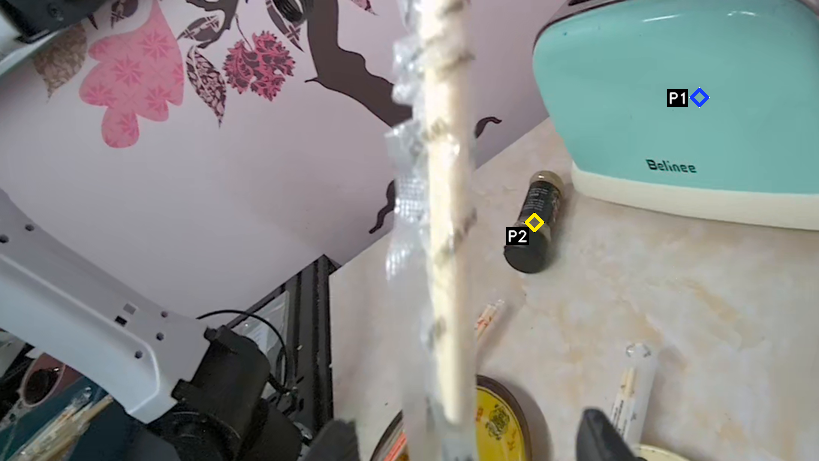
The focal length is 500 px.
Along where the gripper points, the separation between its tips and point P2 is 37cm.
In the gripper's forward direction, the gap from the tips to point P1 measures 29cm.
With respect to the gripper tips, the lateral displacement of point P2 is 7cm right.
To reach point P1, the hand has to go right.
